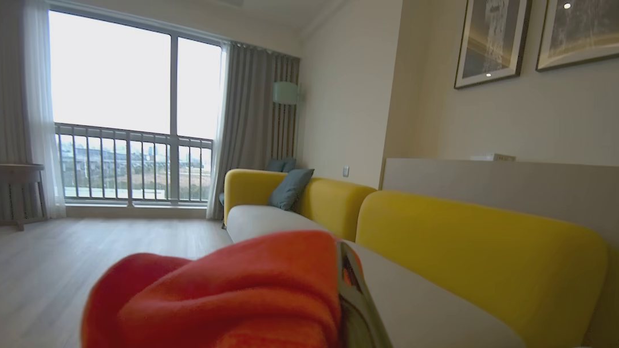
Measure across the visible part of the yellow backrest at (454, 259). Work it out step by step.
True span ≈ 102.1 cm
Opposite edges: (357, 227), (593, 306)
Span in the image = √((593 - 357)² + (306 - 227)²) = 249 px
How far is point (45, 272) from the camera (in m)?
1.615
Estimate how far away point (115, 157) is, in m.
3.078
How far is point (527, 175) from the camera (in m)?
1.134
